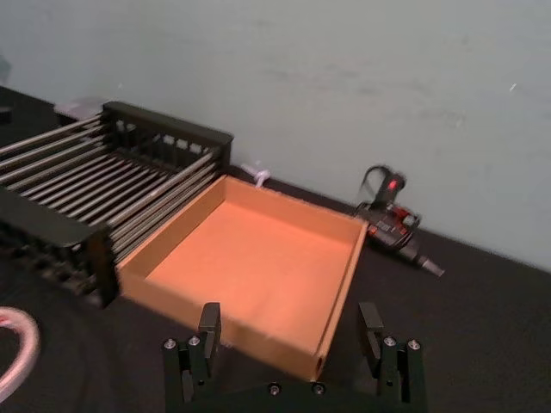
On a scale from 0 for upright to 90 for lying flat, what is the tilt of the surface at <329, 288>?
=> 89 deg
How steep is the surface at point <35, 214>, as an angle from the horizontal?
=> 1 deg
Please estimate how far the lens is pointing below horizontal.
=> 34 deg
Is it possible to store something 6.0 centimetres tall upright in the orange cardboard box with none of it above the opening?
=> no
